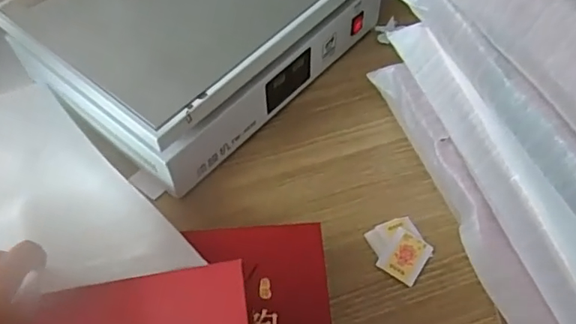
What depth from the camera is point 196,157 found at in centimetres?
64.4

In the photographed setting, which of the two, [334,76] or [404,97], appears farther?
[334,76]

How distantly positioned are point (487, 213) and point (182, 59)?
0.380m

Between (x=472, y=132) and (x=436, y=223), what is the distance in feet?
0.431

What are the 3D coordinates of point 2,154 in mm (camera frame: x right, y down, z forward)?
(-344, -9, 650)

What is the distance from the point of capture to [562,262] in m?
0.471

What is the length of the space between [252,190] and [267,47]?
18.1 cm

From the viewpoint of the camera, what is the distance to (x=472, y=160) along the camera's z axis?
1.868 ft

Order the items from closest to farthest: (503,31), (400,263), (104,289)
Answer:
(104,289), (503,31), (400,263)

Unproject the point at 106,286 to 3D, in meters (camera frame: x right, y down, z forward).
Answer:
(-0.144, 0.099, 0.429)

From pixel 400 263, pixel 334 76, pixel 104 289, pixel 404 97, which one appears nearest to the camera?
pixel 104 289

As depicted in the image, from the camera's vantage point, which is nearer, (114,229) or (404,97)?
(114,229)

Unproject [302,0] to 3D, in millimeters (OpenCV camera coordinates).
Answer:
(19, -208, 693)

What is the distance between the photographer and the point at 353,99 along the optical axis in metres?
0.776

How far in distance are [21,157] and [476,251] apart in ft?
1.755

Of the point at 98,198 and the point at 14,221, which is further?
the point at 98,198

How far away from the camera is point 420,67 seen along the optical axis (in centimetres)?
64.3

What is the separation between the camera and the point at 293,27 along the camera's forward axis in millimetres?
661

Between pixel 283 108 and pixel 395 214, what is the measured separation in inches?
8.73

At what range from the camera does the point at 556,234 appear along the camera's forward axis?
0.474m

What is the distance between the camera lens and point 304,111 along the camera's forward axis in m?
0.763

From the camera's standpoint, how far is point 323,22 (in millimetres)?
709

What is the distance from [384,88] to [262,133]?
176mm
